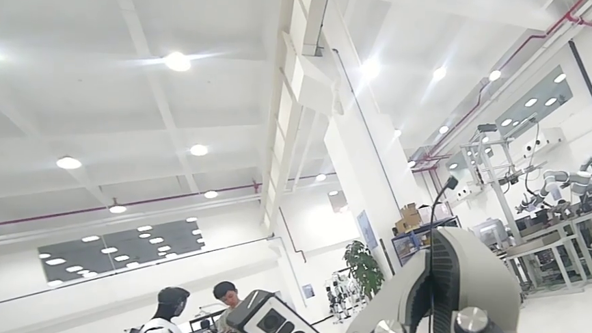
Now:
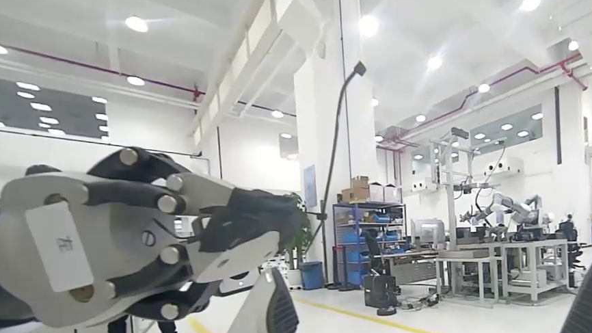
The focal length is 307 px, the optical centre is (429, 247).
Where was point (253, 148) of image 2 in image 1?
[311, 213]
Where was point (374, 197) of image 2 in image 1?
[426, 219]
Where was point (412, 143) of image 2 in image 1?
[443, 155]
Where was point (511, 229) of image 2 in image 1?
[575, 202]
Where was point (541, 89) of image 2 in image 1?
[554, 51]
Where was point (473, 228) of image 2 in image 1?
[532, 214]
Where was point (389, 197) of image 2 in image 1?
[439, 214]
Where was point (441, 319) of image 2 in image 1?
[532, 319]
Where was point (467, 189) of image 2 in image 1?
[514, 179]
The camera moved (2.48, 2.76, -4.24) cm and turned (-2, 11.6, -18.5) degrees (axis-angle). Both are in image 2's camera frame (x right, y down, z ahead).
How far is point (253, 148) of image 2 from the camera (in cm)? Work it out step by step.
Same point in image 1: (311, 213)
Lens distortion: small
Without the rotation = (311, 213) rotated by (2, -11.6, 18.5) degrees = (254, 148)
Shift in x = 254 - 253 = 1 px, too small to triangulate
Depth ≈ 781.1 cm
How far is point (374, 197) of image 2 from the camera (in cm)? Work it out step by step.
Same point in image 1: (426, 219)
Lens distortion: small
Without the rotation = (426, 219) rotated by (2, -11.6, 18.5) degrees = (375, 198)
Shift in x = 375 - 374 = 1 px, too small to triangulate
Depth ≈ 573.6 cm
